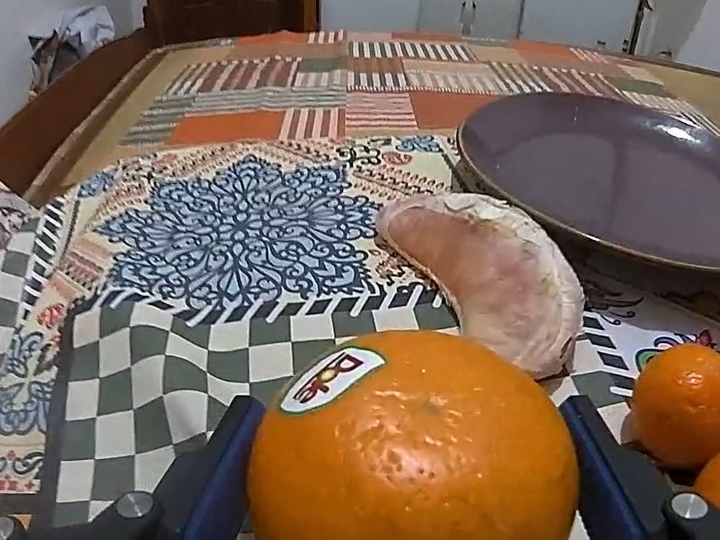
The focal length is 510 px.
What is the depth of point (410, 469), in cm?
7.5
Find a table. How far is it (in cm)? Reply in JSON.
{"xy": [215, 237], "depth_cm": 21.6}
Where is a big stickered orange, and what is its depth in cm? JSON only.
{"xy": [413, 485], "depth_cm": 7.3}
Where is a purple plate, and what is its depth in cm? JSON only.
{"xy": [611, 180], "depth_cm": 26.2}
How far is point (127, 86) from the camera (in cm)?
88.2
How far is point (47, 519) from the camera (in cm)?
10.5
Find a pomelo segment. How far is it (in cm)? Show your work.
Position in the image: (495, 278)
Opposite edges: (452, 306), (540, 227)
Size in pixels = √((540 − 452)² + (306 − 227)²) = 118 px
Real size ≈ 4.4 cm
Depth = focal length × real size ÷ size in pixels = 510 × 4.4 ÷ 118 = 19.0 cm
